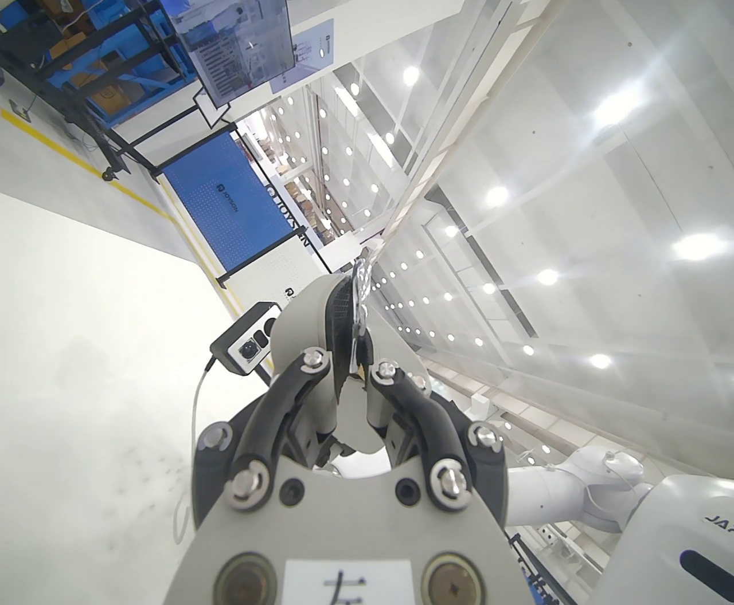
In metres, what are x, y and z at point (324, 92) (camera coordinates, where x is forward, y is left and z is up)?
(6.394, 0.776, 5.055)

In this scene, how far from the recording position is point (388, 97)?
17.710 ft

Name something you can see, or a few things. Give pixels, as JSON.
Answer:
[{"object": "steel shackle", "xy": [358, 289]}]

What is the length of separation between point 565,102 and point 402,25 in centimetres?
239.7

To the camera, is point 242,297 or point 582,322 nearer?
point 242,297

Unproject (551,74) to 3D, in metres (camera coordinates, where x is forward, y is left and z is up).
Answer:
(3.384, -2.621, 3.069)

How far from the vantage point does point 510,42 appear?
3.325 metres

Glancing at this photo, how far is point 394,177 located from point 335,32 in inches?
152.15

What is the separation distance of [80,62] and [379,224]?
6.350m

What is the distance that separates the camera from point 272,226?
318.5 cm

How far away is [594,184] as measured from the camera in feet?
11.977

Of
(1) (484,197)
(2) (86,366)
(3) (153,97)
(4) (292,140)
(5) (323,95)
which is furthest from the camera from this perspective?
(4) (292,140)

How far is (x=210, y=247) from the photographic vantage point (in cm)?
314.2

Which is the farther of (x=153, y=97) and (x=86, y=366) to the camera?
(x=153, y=97)

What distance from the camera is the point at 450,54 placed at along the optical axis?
407.6cm

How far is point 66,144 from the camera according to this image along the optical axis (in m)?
1.658

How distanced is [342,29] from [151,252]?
3479mm

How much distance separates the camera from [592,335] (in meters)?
4.789
